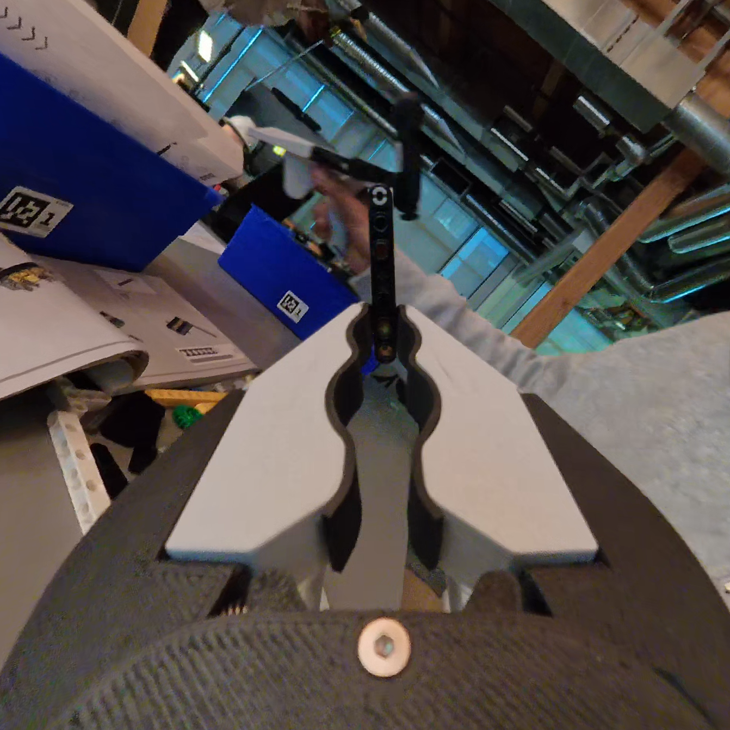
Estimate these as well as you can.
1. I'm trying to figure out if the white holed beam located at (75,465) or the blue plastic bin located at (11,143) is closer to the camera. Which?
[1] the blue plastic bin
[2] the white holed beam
2
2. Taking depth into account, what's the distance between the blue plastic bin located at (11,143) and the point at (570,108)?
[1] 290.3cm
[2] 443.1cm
2
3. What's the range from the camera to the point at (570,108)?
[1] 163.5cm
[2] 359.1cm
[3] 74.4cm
2
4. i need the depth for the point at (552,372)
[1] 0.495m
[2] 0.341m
1
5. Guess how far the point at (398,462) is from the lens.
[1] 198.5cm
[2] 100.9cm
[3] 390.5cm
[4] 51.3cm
4
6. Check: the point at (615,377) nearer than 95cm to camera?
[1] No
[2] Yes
2
